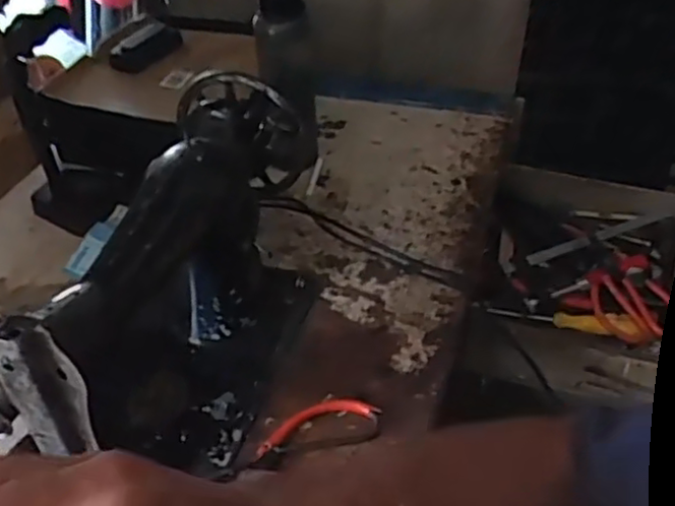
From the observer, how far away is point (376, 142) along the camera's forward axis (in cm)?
94.6

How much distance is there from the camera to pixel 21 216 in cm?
82.8

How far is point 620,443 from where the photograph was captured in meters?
0.42

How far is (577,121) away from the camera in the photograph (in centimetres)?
168.3

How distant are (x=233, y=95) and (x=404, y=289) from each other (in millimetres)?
258

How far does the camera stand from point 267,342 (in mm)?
663

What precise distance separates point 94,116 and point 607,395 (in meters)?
0.68

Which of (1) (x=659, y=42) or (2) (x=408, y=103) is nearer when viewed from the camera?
(2) (x=408, y=103)

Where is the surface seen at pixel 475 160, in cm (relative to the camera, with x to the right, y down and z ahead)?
(18.0, -12.2, 90.8)

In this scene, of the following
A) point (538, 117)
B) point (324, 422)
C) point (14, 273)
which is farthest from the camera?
point (538, 117)

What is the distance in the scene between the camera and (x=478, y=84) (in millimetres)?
1204

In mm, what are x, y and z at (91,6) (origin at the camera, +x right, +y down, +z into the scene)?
(-930, -934, 2626)

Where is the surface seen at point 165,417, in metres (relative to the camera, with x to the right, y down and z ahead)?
(-0.150, 0.143, 0.604)

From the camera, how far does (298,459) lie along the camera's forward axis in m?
0.56

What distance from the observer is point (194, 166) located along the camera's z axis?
1.916 ft

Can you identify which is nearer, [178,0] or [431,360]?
[431,360]

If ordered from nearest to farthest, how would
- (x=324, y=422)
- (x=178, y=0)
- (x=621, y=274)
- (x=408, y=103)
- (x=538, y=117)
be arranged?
(x=324, y=422) < (x=621, y=274) < (x=408, y=103) < (x=178, y=0) < (x=538, y=117)

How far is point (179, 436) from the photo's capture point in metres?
0.59

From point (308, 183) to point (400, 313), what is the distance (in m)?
0.25

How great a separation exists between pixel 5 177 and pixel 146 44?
0.29 metres

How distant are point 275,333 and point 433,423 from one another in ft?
0.59

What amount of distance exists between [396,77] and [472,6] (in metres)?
0.17

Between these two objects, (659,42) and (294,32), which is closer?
(294,32)
